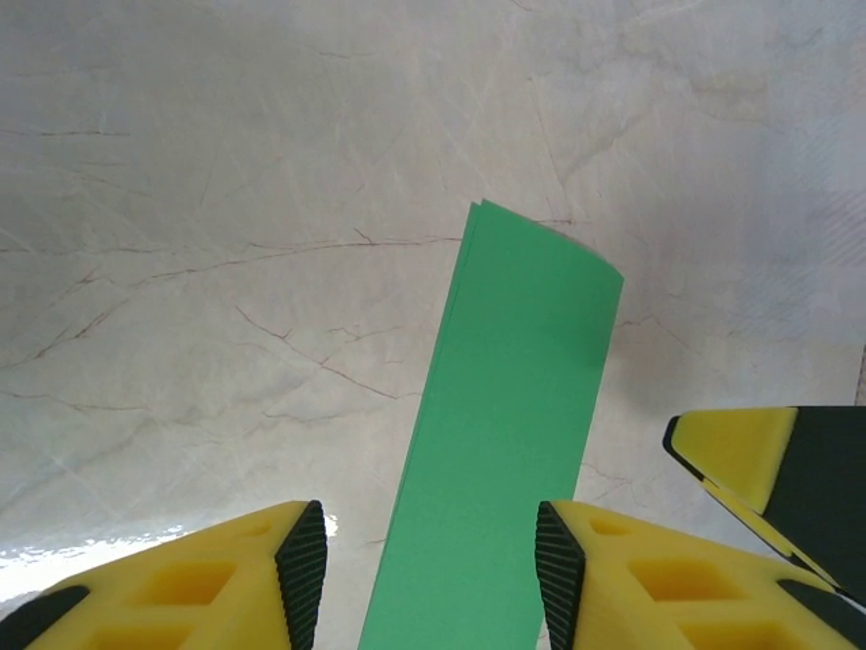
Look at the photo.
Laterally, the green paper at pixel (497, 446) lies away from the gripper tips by one inch to the right.
